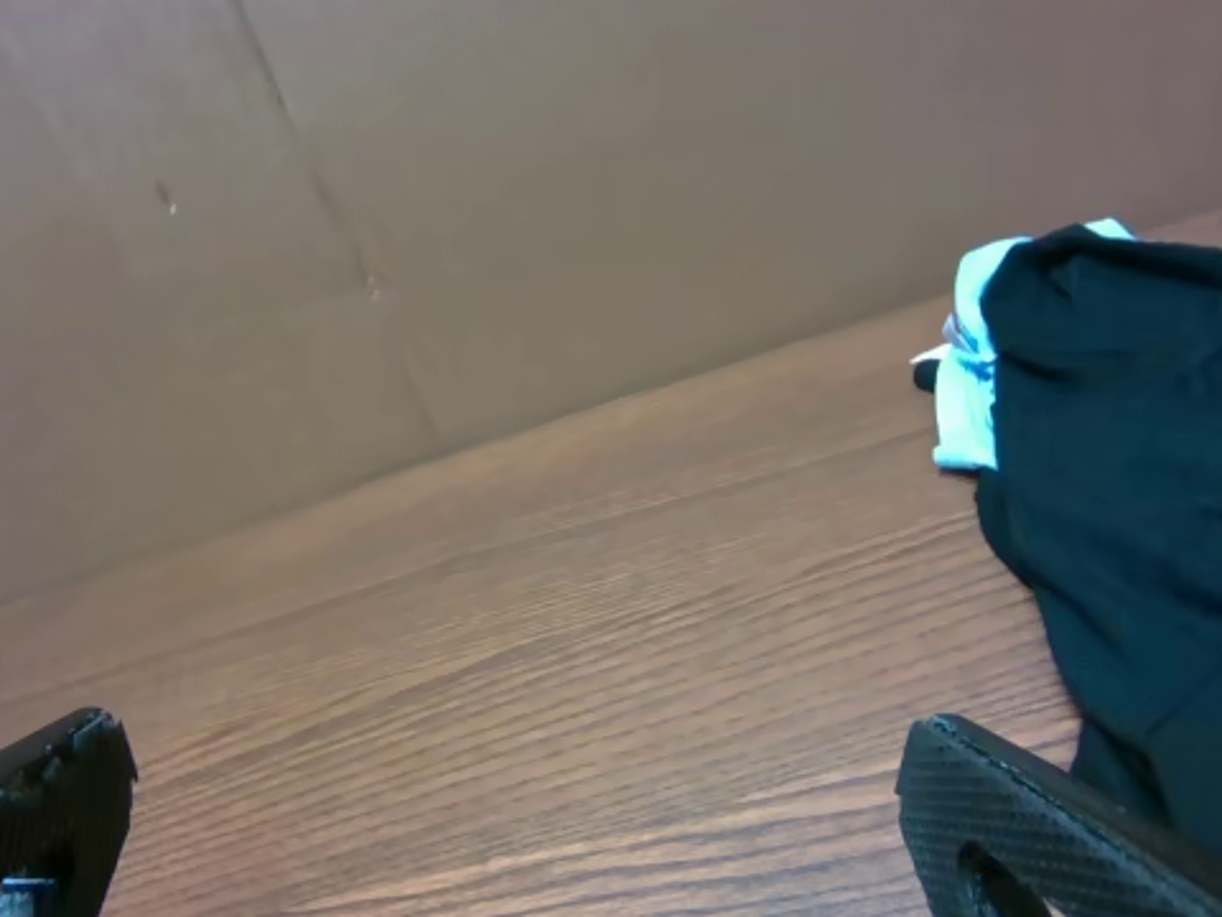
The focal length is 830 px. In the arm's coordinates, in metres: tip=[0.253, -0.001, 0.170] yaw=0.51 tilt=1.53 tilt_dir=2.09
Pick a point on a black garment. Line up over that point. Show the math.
Black garment: pixel (1159, 492)
Going straight down, the gripper lands: below the picture
Offset right in the picture ≈ 0.200 m
Offset up in the picture ≈ 0.195 m
Picture right, in the arm's axes = (cos(yaw), sin(yaw)) = (cos(0.51), sin(0.51)) = (0.873, 0.488)
Picture up, in the arm's axes = (-sin(yaw), cos(yaw)) = (-0.488, 0.873)
Move = offset right × picture right + offset up × picture up = 0.200 × (0.873, 0.488) + 0.195 × (-0.488, 0.873) = (0.079, 0.268) m
Goal = tip + move = (0.253, -0.001) + (0.079, 0.268) = (0.332, 0.267) m
Length of the move = √(0.079² + 0.268²) = 0.279 m
Lined up to begin with (within 0.02 m)? 0.279 ≥ 0.02, so no
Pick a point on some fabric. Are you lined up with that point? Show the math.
Fabric: pixel (966, 378)
Going straight down, the gripper lands: below the picture
Offset right in the picture ≈ 0.204 m
Offset up in the picture ≈ 0.358 m
Picture right, in the arm's axes = (cos(yaw), sin(yaw)) = (cos(0.51), sin(0.51)) = (0.873, 0.488)
Picture up, in the arm's axes = (-sin(yaw), cos(yaw)) = (-0.488, 0.873)
Move = offset right × picture right + offset up × picture up = 0.204 × (0.873, 0.488) + 0.358 × (-0.488, 0.873) = (0.003, 0.412) m
Goal = tip + move = (0.253, -0.001) + (0.003, 0.412) = (0.256, 0.411) m
Length of the move = √(0.003² + 0.412²) = 0.412 m
Lined up (within 0.02 m)? 0.412 ≥ 0.02, so no
